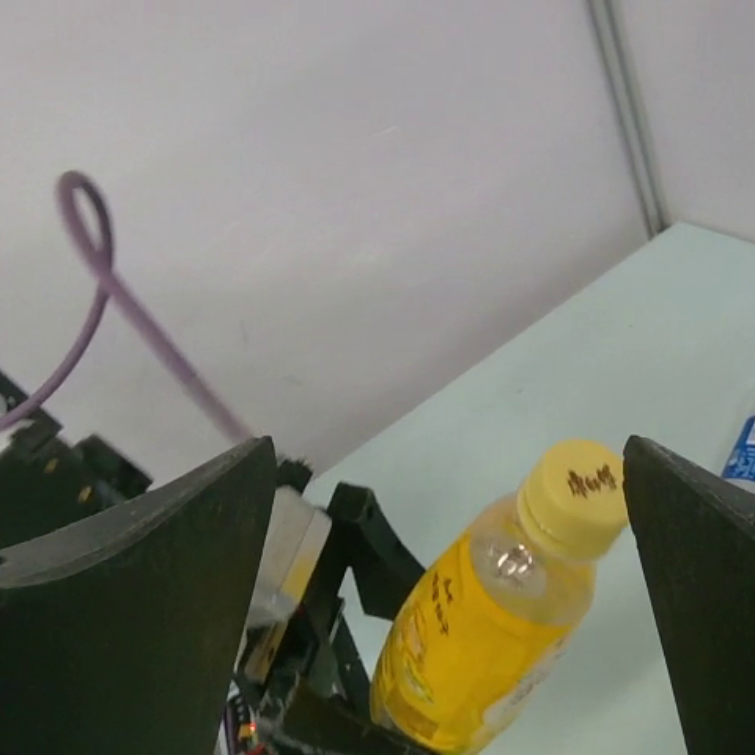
### Test item: indicate whether the yellow cap is located left or right of the gripper.
right

### Test item: indicate whether the bottle @ x=482, y=629 is located left or right of the gripper.
right

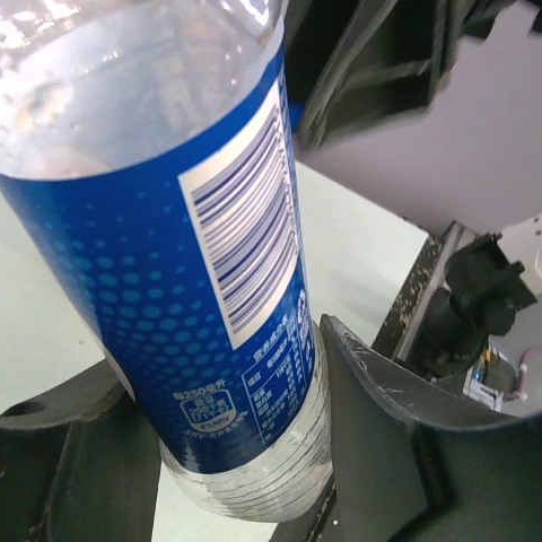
### Test item: indicate whether the bottle is located left or right of the gripper.
left

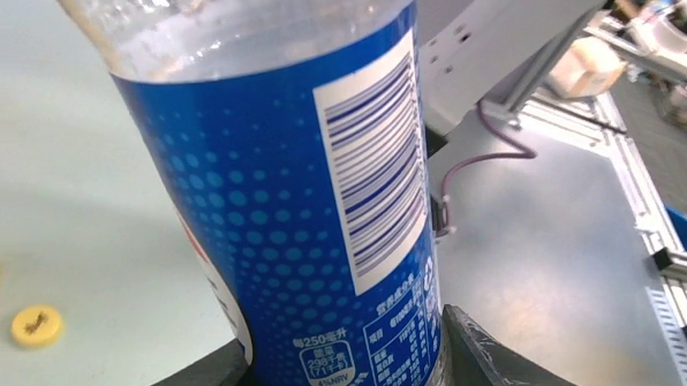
### Test item: indicate whether the yellow cap is located left or right of the gripper.
left

